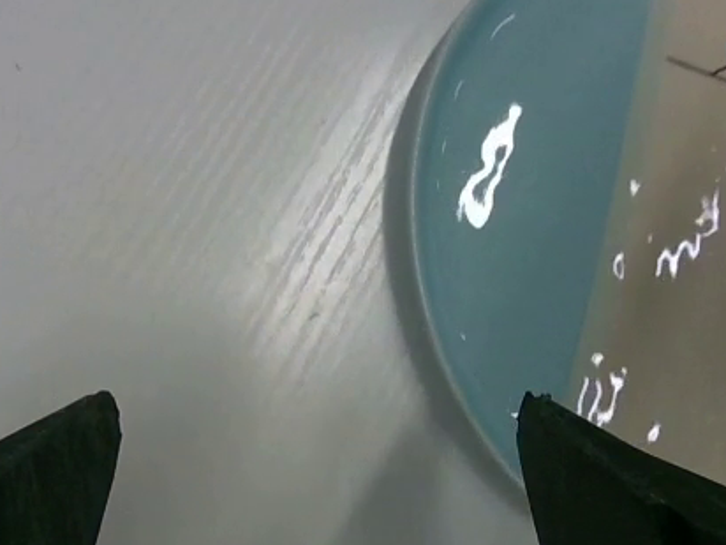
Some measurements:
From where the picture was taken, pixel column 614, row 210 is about 0.208 m away.
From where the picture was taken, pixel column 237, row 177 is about 0.185 m away.
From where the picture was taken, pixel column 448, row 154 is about 0.198 m away.
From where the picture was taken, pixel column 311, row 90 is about 0.193 m away.
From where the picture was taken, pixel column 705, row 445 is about 0.206 m away.
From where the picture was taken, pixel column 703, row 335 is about 0.210 m away.
